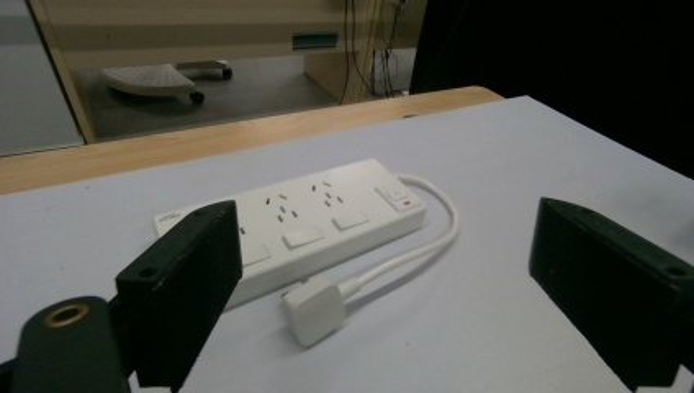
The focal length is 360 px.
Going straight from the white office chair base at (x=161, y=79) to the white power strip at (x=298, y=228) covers 174 centimetres.
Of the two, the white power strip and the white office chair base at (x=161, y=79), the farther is the white office chair base.
